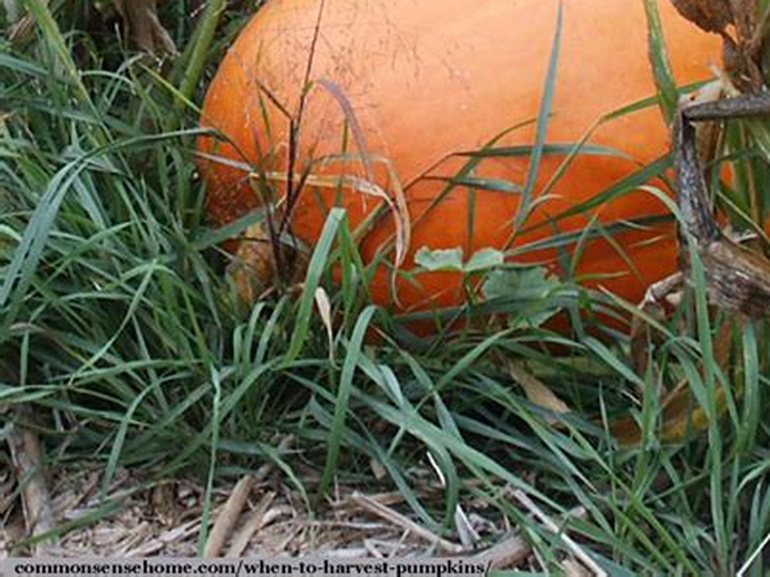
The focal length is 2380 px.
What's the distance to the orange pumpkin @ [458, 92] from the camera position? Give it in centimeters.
184.9 cm
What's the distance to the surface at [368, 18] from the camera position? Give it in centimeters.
190.2 cm
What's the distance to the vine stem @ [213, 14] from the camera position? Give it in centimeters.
199.6 cm
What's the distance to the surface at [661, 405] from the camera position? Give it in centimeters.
175.1 cm
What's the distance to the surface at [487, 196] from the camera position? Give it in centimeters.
183.7 cm
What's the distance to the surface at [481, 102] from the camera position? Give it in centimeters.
184.7 cm
